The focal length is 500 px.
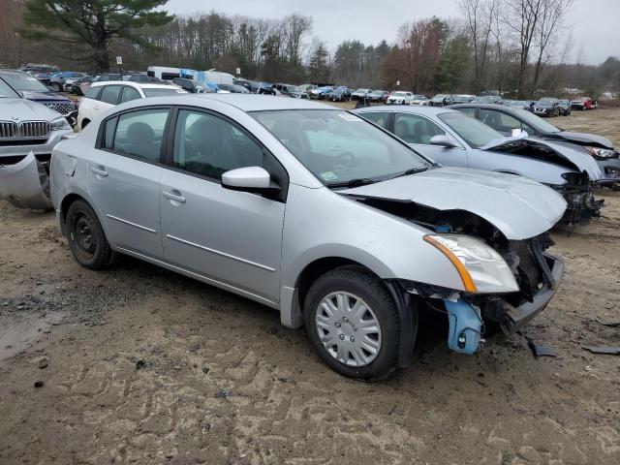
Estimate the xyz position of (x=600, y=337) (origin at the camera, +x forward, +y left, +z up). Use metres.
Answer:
(3.72, -2.17, -0.79)

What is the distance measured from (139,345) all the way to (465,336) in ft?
7.11

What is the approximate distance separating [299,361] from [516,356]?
1.49m

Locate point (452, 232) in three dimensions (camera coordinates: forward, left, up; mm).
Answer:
(2889, -831, -3)

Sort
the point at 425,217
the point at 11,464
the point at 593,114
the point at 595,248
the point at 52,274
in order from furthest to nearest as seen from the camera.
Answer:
the point at 593,114
the point at 595,248
the point at 52,274
the point at 425,217
the point at 11,464

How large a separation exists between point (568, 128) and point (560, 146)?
22729mm

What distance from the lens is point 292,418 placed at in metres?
2.72

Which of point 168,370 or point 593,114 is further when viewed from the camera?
point 593,114

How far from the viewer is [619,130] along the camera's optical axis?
81.8ft

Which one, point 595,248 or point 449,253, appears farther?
point 595,248

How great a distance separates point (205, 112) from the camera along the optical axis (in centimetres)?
370

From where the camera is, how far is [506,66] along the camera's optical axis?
2304 inches

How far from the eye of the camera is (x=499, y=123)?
8.98m

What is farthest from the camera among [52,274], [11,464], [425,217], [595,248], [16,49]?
[16,49]

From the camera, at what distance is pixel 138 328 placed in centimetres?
367

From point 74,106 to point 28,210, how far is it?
7.53m

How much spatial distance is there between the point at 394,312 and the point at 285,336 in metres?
1.11

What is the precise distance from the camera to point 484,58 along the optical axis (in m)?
56.4

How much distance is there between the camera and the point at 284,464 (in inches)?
94.3

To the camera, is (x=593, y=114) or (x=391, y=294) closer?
(x=391, y=294)

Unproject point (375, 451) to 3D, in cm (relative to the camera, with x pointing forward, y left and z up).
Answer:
(249, -33, -110)

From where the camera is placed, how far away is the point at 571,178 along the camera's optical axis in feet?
20.9

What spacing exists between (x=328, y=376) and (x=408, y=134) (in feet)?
16.9
